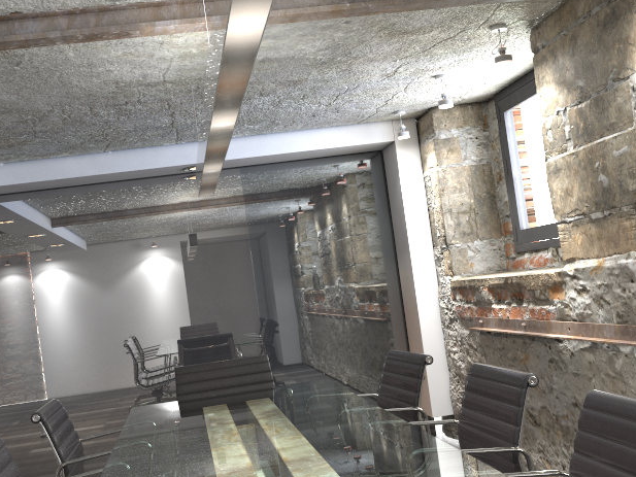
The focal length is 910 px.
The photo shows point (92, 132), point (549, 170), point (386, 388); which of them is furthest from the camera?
point (92, 132)

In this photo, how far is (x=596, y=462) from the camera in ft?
6.49

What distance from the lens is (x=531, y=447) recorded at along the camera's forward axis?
184 inches

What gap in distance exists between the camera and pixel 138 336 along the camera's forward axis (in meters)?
6.07

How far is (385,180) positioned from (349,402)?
10.5 feet

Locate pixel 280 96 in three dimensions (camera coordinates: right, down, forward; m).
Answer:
(-0.19, -0.74, 4.78)

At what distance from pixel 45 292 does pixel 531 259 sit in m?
3.12

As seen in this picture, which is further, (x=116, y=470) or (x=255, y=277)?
(x=255, y=277)

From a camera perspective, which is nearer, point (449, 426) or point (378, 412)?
point (378, 412)

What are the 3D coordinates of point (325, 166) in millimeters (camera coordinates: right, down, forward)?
(49, -497, 6316)

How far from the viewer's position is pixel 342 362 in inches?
246

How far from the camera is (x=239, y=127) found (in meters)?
5.51

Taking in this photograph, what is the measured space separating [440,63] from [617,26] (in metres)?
1.29

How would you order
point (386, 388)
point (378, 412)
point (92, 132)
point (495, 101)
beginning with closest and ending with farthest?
point (378, 412) < point (386, 388) < point (92, 132) < point (495, 101)

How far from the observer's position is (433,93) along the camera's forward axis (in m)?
5.28

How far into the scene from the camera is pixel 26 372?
234 inches

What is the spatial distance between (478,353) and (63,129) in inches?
104

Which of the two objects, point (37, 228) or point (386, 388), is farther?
point (37, 228)

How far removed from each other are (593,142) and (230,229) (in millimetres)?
3110

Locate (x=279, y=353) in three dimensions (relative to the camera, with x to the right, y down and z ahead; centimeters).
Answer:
(-26, 78, 618)

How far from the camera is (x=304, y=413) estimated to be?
3212mm

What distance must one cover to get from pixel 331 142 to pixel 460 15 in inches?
90.2

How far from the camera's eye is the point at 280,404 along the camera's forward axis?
3550 mm
